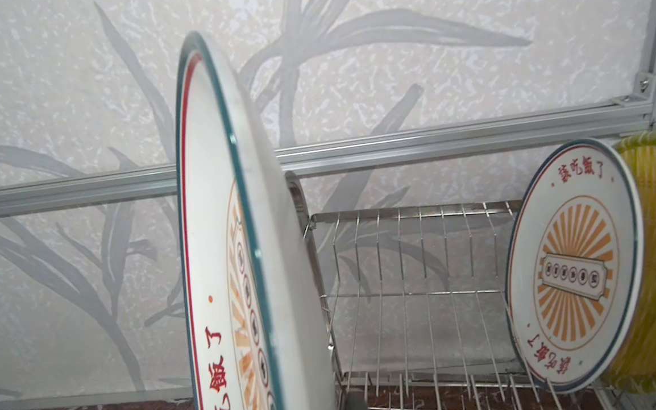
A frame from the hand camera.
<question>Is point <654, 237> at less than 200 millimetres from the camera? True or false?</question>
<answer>false</answer>
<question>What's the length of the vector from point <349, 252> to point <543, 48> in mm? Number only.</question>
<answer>360</answer>
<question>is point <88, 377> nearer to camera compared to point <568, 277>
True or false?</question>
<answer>false</answer>
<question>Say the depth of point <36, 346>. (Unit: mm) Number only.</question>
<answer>700</answer>
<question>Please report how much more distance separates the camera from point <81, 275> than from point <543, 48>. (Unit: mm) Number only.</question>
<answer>176</answer>
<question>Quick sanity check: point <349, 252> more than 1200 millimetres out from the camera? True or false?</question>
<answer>false</answer>
